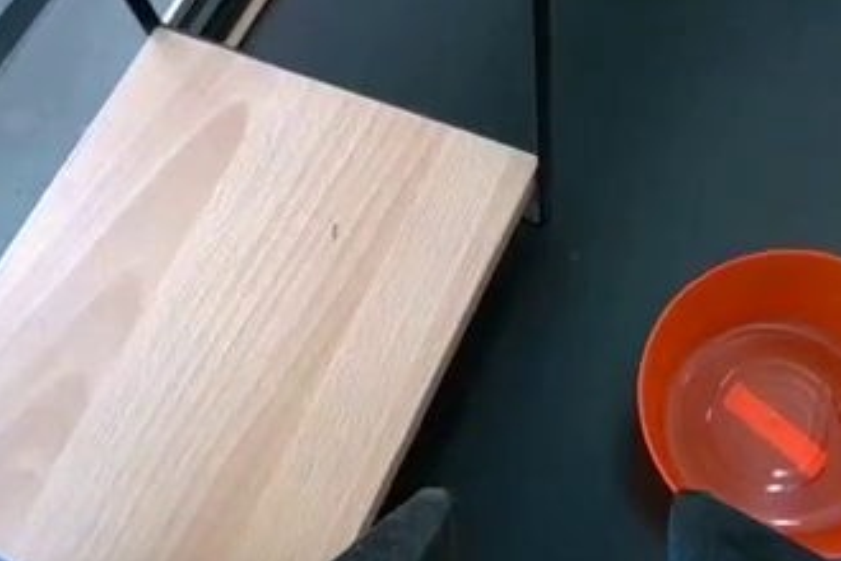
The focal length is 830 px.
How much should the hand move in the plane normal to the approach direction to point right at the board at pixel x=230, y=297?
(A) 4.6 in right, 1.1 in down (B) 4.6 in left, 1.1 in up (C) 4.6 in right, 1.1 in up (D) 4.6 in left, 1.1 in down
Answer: D
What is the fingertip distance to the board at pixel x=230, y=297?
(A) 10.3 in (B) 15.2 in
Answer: A
